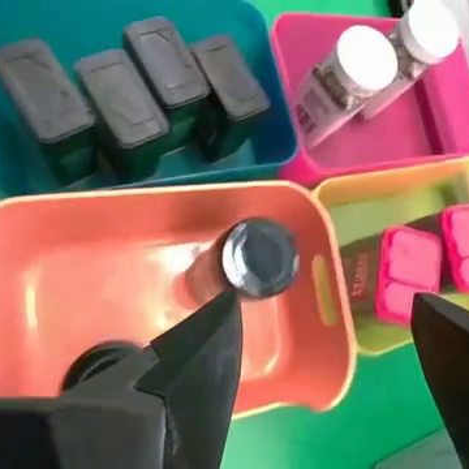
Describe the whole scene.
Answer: Several colorful plastic bins sit close together on a green surface, each holding small containers grouped by cap style. Dark rectangular lids, white round caps, pink caps and dark round lids can be seen in the different bins. Dark gripper fingers reach in from the bottom of the view.
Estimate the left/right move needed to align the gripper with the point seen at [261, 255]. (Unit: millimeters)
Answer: Left 28 millimeters
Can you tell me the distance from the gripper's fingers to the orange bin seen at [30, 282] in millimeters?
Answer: 246 millimeters
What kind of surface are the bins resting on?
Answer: The bins are resting on a flat, bright green surface.
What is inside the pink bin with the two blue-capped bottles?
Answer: The caps are white, not blue; the bottles look like spice containers.
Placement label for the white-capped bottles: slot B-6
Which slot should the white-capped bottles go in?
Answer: Slot B-6
